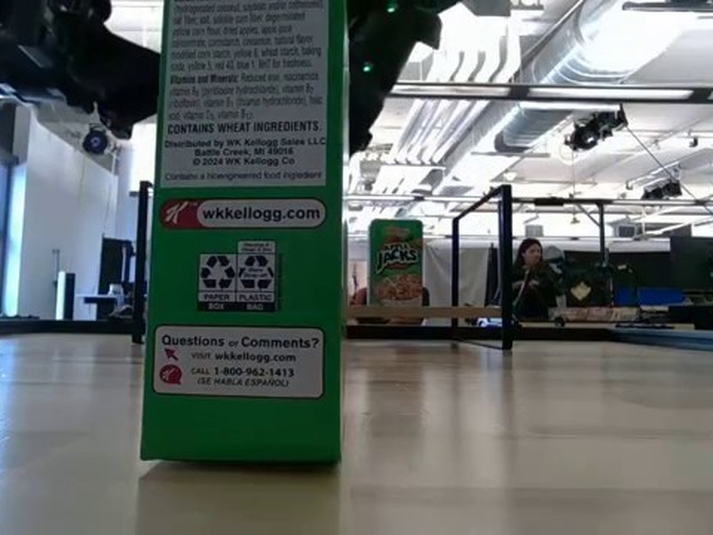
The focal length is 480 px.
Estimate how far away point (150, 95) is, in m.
0.436
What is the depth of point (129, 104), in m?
0.438
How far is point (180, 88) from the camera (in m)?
0.433
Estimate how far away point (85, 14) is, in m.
0.358
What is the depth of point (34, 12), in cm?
31.9
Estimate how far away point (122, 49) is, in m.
0.379
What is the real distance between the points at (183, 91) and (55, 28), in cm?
11.1
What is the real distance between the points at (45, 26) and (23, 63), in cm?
8.1
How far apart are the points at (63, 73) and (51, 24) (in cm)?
5.3
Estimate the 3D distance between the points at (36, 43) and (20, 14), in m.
0.022
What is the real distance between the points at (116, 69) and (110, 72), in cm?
0.5
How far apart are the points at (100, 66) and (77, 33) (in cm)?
2.5
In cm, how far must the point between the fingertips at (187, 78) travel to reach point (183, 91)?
2.2
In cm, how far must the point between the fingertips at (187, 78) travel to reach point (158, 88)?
3.9
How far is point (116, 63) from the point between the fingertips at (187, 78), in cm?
5.8
